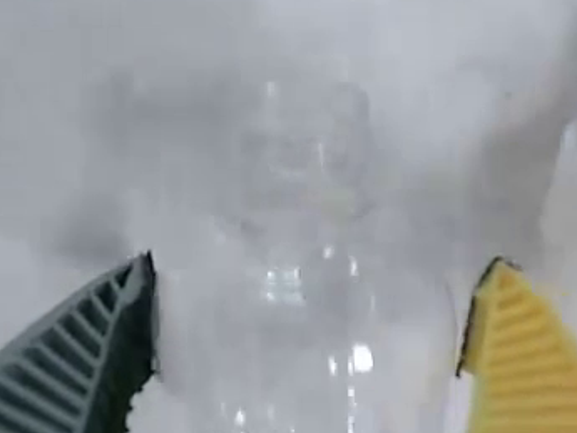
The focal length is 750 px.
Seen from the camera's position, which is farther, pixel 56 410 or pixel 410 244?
pixel 410 244

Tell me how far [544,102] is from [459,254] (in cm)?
3.1

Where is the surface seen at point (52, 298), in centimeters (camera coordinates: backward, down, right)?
(-13.7, 1.5, -4.3)

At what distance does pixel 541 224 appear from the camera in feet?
0.441

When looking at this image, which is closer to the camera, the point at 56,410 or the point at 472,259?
the point at 56,410

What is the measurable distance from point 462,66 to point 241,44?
0.114ft

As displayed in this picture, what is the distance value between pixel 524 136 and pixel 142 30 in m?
0.065

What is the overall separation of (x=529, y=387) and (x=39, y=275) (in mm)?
83

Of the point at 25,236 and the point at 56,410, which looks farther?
the point at 25,236

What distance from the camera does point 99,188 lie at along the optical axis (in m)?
0.126

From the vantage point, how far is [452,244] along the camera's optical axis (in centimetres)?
13.9

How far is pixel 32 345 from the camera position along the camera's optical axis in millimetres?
101

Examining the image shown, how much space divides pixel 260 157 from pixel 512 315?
0.148ft

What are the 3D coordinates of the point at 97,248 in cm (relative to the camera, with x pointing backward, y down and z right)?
(-13.2, 0.6, -3.4)

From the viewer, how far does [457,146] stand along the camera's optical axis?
128mm

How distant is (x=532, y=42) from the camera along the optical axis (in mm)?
119

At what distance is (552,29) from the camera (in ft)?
0.389

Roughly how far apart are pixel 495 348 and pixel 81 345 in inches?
2.27

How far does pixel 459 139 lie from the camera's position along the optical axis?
0.418ft

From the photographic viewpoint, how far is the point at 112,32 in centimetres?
11.2

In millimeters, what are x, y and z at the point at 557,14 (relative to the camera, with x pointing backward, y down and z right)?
(-117, -31, 41)
